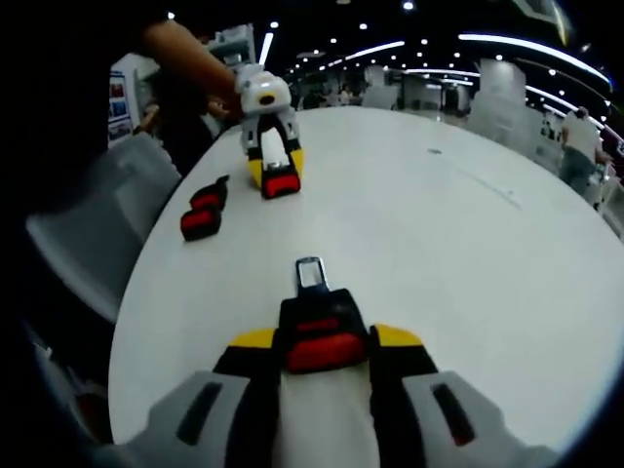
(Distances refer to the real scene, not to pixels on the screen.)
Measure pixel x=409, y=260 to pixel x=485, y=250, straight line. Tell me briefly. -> About 9.4cm apart.
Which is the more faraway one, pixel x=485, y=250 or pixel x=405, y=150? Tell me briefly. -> pixel x=405, y=150
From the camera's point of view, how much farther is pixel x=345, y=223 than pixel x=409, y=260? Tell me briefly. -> 5.0cm, approximately.
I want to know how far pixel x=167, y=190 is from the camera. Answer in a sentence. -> Pixel x=167, y=190 sits about 37.6cm away.
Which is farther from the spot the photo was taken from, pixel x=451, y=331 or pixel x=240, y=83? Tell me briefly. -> Pixel x=240, y=83, I'd say.
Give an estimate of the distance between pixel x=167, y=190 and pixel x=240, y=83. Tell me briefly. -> Around 30.9cm, point to point.
